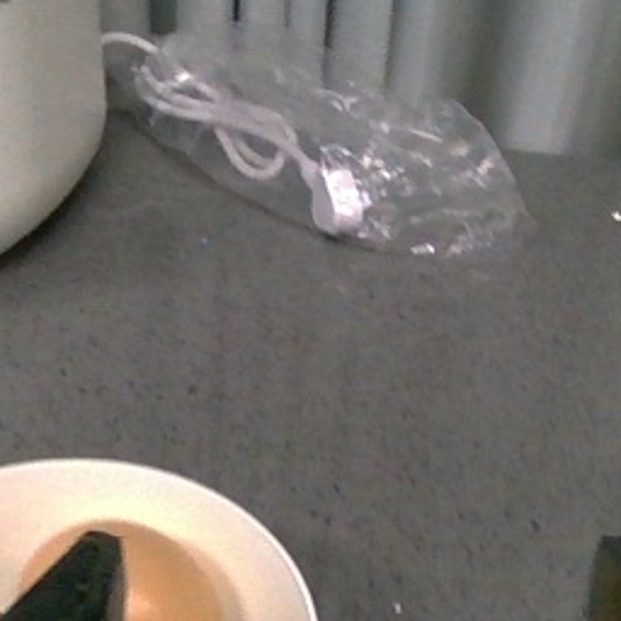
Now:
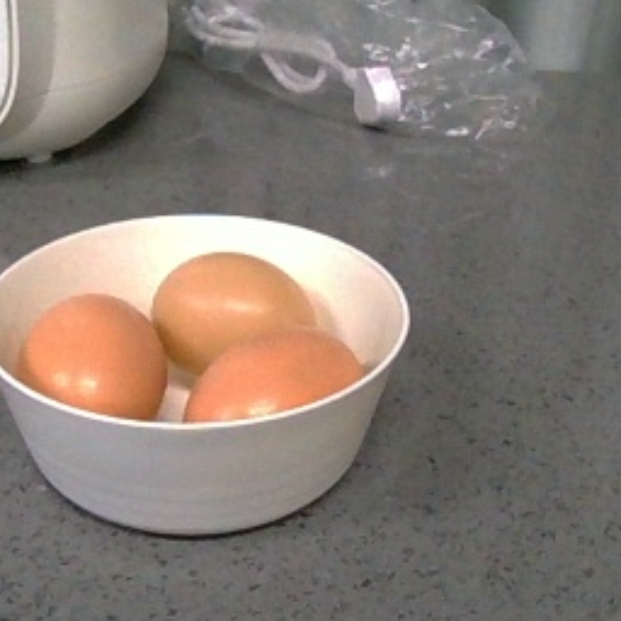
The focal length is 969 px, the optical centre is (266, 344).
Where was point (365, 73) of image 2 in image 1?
[324, 177]
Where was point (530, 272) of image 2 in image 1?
[489, 475]
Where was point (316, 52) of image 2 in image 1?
[275, 135]
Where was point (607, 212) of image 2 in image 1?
[584, 376]
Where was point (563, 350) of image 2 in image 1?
[520, 611]
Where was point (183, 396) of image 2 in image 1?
out of view
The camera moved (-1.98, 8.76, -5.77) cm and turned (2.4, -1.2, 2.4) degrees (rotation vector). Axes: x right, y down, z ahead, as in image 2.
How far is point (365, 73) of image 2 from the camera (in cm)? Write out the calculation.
Match in image 1: (324, 177)
Lens distortion: small
With the camera's turn undone = (324, 177) rotated by (-2.4, 1.2, -2.4) degrees = (338, 216)
Shift in y = 216 - 73 = 143 px
Pixels from centre = 216 - 344 = -128 px
Depth = (focal length * move down - pixels from centre * move ahead) / shift = (969 * 8.76 - (-128) * (-5.77)) / 143 = (8488.44 - 738.56) / 143 = 7749.88 / 143 = 54.2 cm
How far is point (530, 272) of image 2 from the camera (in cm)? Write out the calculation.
Match in image 1: (489, 475)
Lens distortion: small
With the camera's turn undone = (489, 475) rotated by (-2.4, 1.2, -2.4) degrees = (518, 507)
Shift in y = 507 - 272 = 235 px
Pixels from centre = 507 - 344 = 163 px
Depth = (focal length * move down - pixels from centre * move ahead) / shift = (969 * 8.76 - 163 * (-5.77)) / 235 = (8488.44 - (-940.51)) / 235 = 9428.95 / 235 = 40.1 cm
